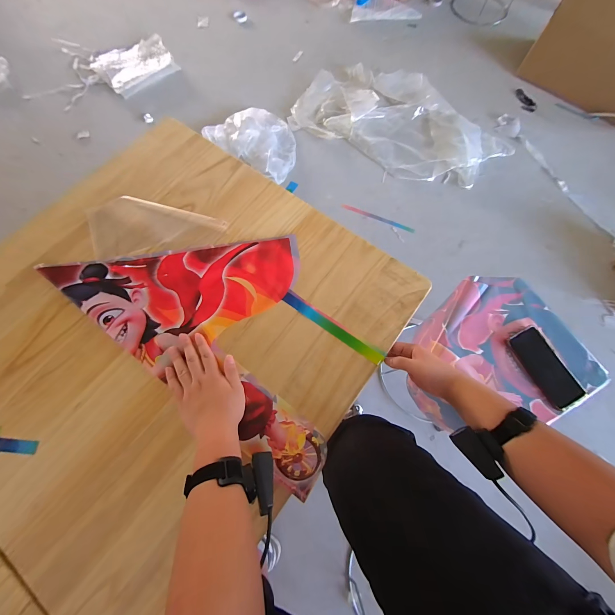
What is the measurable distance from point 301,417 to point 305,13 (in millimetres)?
2095

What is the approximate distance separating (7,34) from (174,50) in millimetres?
962

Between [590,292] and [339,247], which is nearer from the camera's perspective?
[339,247]

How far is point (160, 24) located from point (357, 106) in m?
1.281

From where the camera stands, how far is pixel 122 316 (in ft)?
1.649

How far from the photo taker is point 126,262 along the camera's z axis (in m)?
0.544

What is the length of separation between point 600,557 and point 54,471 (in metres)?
0.752

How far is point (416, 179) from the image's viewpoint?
1.211 m

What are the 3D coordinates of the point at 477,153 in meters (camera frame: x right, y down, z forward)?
(0.757, -0.682, 1.184)

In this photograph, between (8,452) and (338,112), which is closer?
(8,452)

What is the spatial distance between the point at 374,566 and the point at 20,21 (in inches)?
115.20

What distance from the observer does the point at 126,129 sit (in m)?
1.295

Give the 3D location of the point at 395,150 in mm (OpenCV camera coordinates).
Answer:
(399, -709, 1204)

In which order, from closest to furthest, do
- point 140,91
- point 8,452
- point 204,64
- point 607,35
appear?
point 8,452
point 607,35
point 140,91
point 204,64

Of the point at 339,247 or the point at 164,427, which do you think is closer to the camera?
the point at 164,427

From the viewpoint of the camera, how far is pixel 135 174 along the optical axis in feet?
2.032

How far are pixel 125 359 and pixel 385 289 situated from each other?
50.3cm

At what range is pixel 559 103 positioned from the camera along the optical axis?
1.226 m

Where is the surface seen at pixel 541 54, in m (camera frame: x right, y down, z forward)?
(1.065, -1.151, 1.211)

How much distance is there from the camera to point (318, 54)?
145.2cm

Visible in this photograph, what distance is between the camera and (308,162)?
1241 millimetres

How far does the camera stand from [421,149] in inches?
49.78

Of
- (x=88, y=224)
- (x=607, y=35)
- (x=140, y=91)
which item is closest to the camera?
(x=88, y=224)
